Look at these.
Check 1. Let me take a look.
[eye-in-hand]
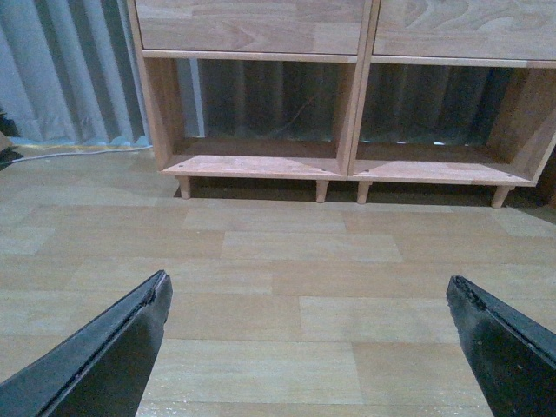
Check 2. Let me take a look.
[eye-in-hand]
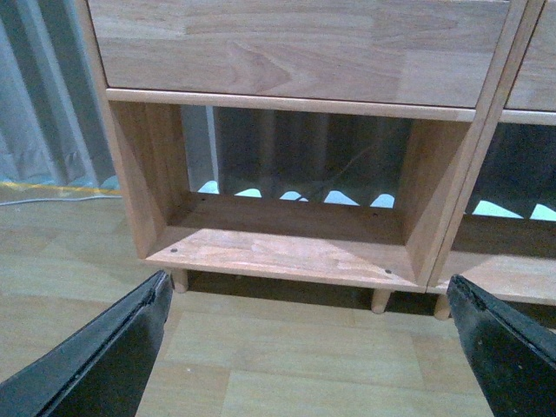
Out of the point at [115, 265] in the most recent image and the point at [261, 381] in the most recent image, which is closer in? the point at [261, 381] in the most recent image
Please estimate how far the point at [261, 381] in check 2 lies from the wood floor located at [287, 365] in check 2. Close to 0.057m.
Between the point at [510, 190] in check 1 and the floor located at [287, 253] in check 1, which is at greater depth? I'd go with the point at [510, 190] in check 1.
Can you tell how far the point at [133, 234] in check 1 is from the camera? 0.971m from the camera.
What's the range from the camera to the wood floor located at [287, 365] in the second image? About 0.660m.
